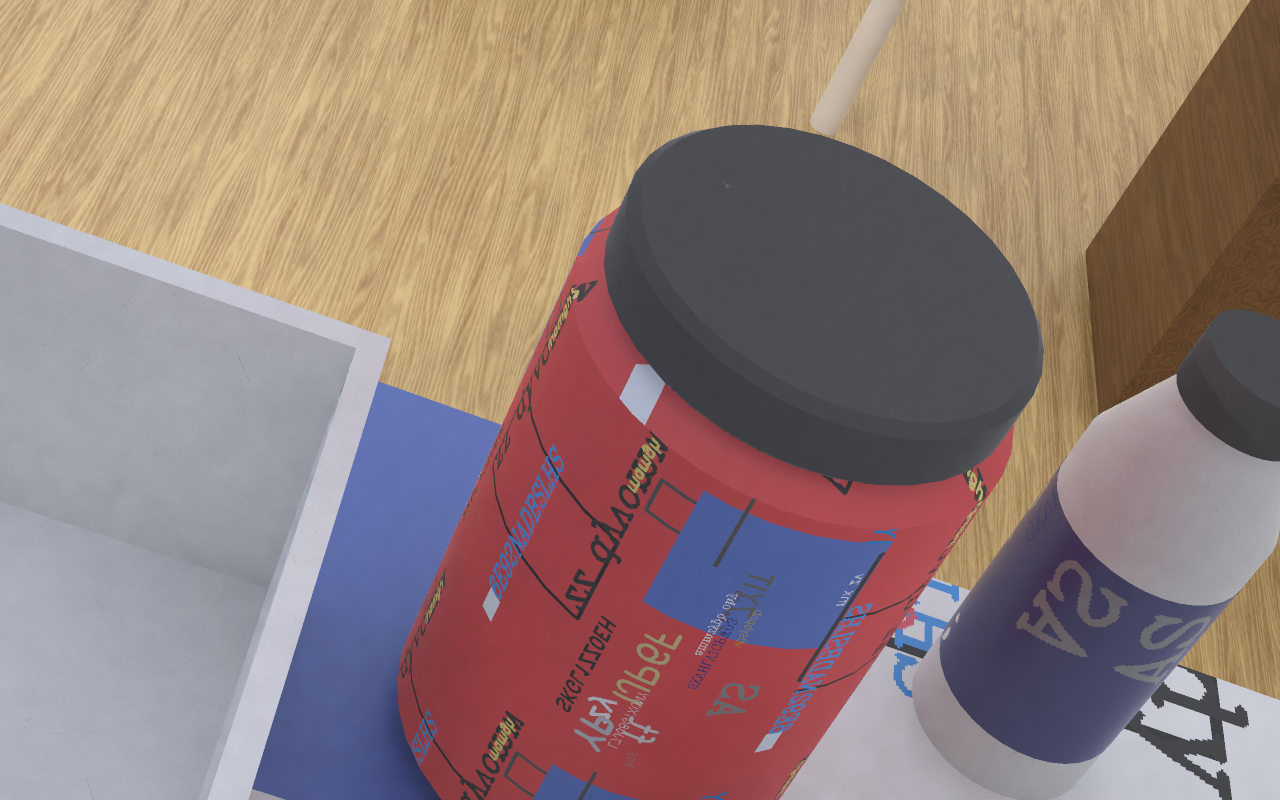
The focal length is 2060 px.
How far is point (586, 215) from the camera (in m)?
1.700
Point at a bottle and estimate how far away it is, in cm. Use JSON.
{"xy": [1113, 570], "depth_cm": 42.4}
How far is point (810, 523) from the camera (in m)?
0.334
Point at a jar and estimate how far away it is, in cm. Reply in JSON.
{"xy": [719, 478], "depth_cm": 33.2}
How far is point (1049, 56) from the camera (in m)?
2.188
